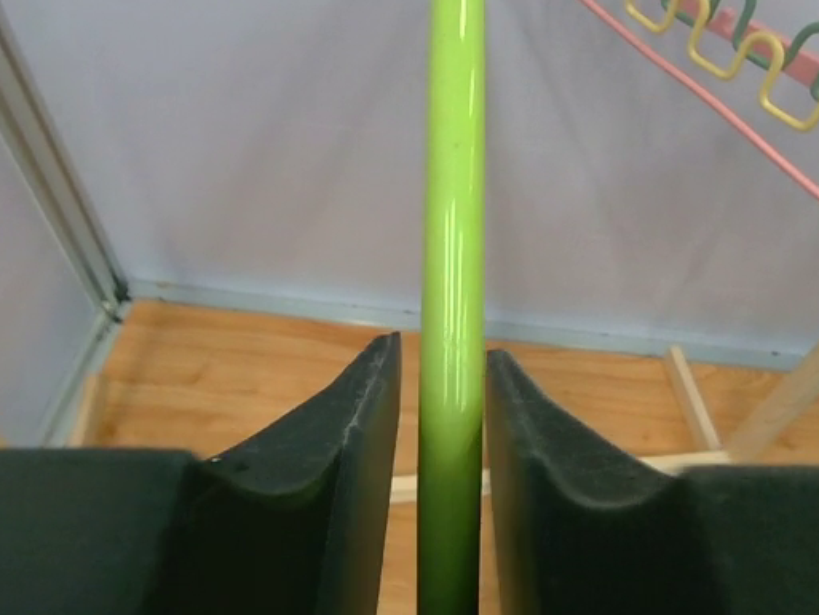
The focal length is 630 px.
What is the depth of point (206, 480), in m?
0.04
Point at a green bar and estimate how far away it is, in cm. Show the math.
Location: (454, 226)
Opposite edges: (423, 274), (482, 275)
Size in the image = sqrt((482 - 423)^2 + (275 - 274)^2) = 59 px
Physical size: about 1.1 cm
Distance = focal length * physical size / size in the image = 630 * 1.1 / 59 = 11.7 cm
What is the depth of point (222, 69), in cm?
49.4
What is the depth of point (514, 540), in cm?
8.3
